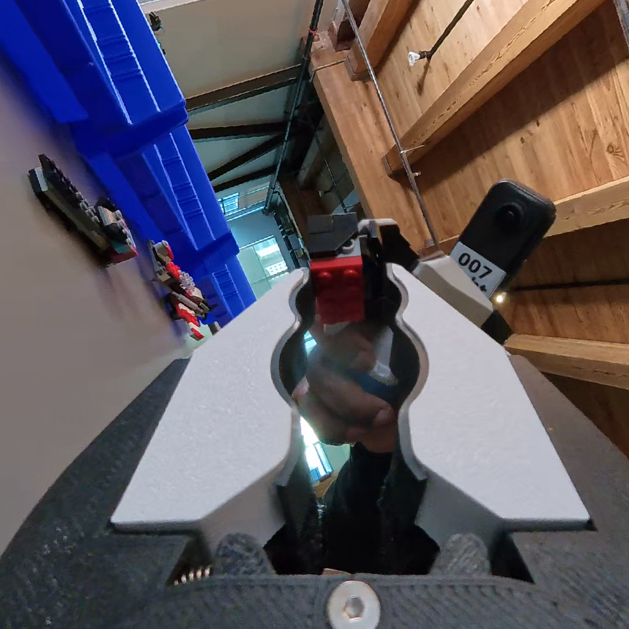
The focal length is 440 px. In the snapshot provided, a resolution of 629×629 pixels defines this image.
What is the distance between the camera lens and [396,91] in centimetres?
490.4

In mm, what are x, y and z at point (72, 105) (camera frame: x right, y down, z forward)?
(-185, -162, 359)

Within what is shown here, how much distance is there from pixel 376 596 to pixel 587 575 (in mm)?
28

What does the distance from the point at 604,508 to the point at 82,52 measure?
15.35 inches

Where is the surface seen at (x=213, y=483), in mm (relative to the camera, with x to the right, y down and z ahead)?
(-15, 26, 70)

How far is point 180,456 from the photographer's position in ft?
0.246

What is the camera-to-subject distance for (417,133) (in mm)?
4335

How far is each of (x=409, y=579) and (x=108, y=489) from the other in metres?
0.047

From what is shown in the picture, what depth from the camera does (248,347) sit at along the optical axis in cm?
9.8

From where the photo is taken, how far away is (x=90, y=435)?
0.193 m

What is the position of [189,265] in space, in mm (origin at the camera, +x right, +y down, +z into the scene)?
(-166, -66, 615)

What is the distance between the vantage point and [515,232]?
10.58 inches

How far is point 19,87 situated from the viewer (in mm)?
325

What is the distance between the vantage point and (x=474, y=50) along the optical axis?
3.527 m

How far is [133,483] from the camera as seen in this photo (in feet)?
0.235
